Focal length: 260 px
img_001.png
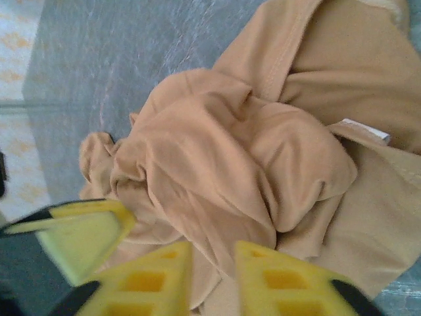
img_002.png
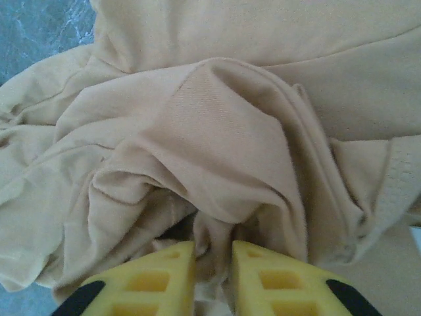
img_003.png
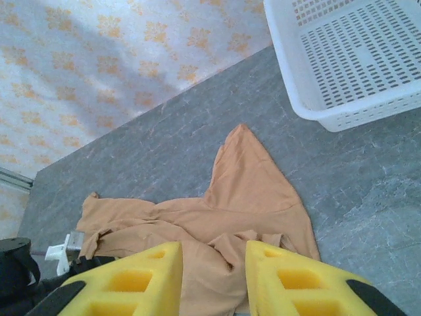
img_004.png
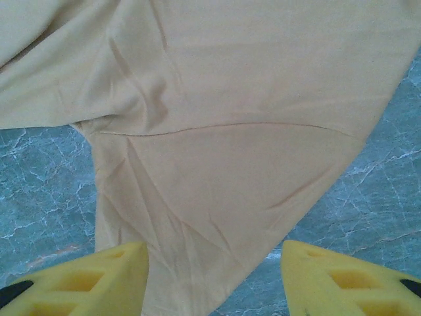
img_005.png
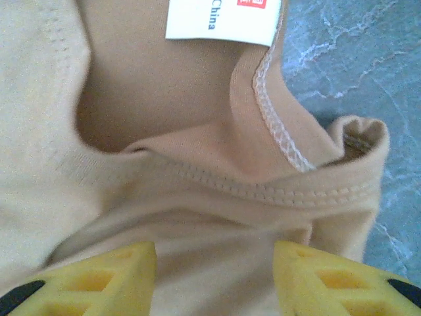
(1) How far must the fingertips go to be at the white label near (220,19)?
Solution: The white label near (220,19) is located 3.1 inches from the end effector's fingertips.
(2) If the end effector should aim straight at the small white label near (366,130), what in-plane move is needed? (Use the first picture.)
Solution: The lateral and vertical move bringing the gripper in line with the small white label near (366,130) is 3.0 inches to the right and 1.1 inches up.
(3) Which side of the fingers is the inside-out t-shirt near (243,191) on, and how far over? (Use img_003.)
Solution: The side offset from the fingertips to the inside-out t-shirt near (243,191) works out to 2.1 inches to the right.
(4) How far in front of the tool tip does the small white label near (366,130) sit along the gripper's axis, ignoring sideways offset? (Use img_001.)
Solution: Ignoring sideways offset, the small white label near (366,130) is ahead of the fingertips along the approach axis by 2.0 inches.
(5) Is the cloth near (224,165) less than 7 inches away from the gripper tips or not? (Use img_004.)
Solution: Yes.
